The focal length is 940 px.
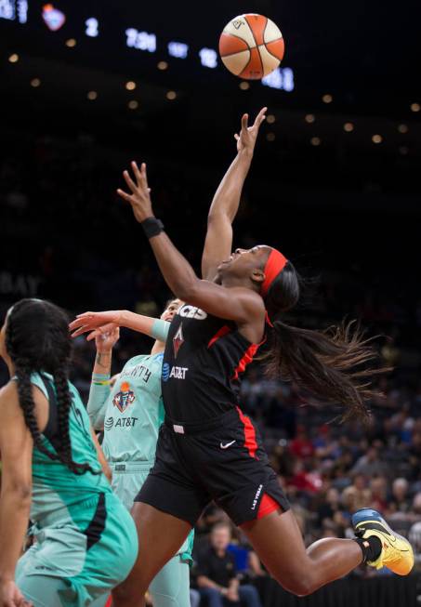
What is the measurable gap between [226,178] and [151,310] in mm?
14003

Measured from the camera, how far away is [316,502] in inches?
511

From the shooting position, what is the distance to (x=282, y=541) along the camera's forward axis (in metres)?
5.01

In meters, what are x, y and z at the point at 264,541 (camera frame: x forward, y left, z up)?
(5.02, -0.29, -1.27)

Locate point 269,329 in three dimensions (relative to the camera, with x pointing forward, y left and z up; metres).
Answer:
(5.63, -0.36, -0.16)

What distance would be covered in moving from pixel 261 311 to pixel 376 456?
36.5 feet

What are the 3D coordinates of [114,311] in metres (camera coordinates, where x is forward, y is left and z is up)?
(5.79, 0.59, -0.05)

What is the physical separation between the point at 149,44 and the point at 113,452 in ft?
53.5

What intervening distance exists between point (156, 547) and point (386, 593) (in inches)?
274

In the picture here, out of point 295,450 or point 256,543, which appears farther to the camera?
point 295,450

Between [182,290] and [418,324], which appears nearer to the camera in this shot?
[182,290]

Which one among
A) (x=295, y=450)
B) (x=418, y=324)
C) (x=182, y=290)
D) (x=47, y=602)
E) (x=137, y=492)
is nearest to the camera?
(x=47, y=602)

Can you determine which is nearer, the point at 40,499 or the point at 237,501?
the point at 40,499

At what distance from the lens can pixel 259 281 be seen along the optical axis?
514 centimetres

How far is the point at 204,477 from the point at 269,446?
35.2 ft

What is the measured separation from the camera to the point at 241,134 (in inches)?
246

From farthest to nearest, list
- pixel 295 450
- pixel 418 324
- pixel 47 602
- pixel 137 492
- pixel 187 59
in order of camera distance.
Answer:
1. pixel 418 324
2. pixel 187 59
3. pixel 295 450
4. pixel 137 492
5. pixel 47 602

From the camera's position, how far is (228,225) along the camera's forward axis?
232 inches

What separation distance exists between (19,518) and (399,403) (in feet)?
54.4

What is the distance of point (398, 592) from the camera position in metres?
11.2

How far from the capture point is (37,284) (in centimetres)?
2003

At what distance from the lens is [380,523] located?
5906 millimetres

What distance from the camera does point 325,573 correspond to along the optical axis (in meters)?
5.21
